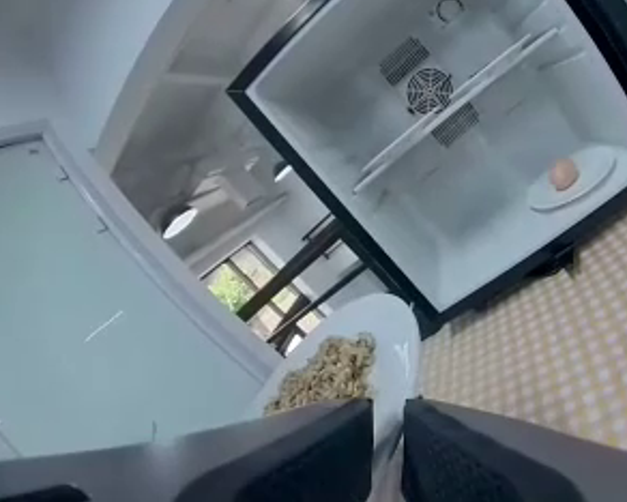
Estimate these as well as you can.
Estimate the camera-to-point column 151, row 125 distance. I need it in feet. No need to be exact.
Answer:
12 feet.
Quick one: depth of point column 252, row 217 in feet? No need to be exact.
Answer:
16 feet.
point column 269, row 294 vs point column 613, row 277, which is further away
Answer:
Point column 269, row 294.
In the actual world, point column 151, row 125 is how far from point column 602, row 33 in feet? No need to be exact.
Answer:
14 feet.
